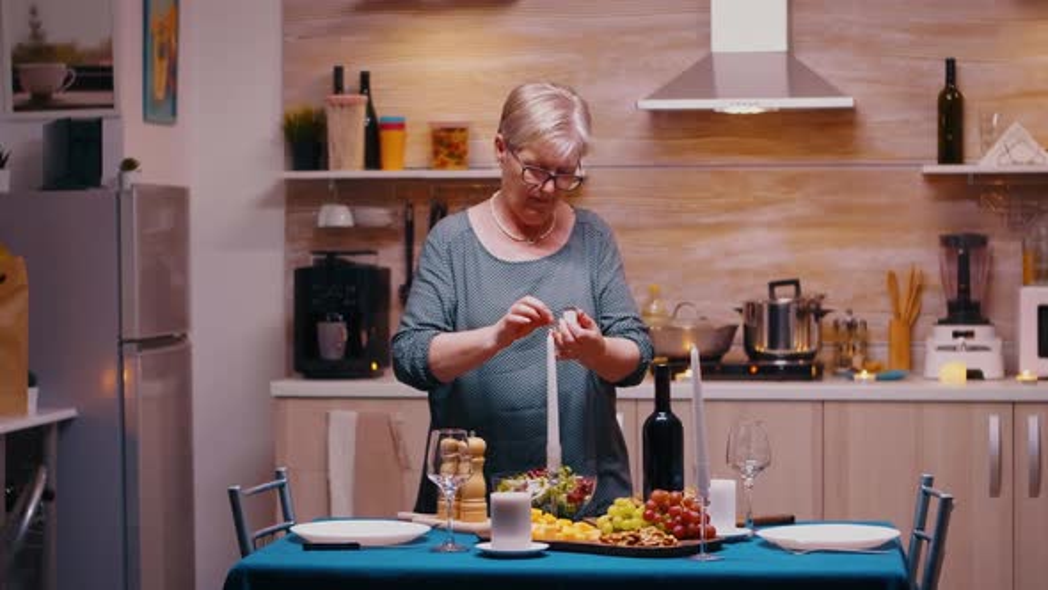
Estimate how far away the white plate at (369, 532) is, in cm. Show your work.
Edge pixels: (290, 528), (431, 528)
Actual size ≈ 24.0 cm
Apparent size = 431 − 290 = 141 px
Focal length ≈ 1640 px
Depth = focal length × actual size / apparent size = 1640 × 24.0 / 141 = 279.1 cm
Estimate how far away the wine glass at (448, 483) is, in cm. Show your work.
Edge pixels: (448, 428), (448, 552)
Actual size ≈ 20.2 cm
Apparent size = 552 − 428 = 124 px
Depth = focal length × actual size / apparent size = 1640 × 20.2 / 124 = 267.2 cm
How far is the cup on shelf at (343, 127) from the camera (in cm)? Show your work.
Edge pixels: (345, 93), (345, 171)
Actual size ≈ 25.4 cm
Apparent size = 171 − 93 = 78 px
Depth = focal length × actual size / apparent size = 1640 × 25.4 / 78 = 534.1 cm
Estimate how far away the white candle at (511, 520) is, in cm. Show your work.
Edge pixels: (510, 491), (510, 550)
Actual size ≈ 9.4 cm
Apparent size = 550 − 491 = 59 px
Depth = focal length × actual size / apparent size = 1640 × 9.4 / 59 = 261.3 cm
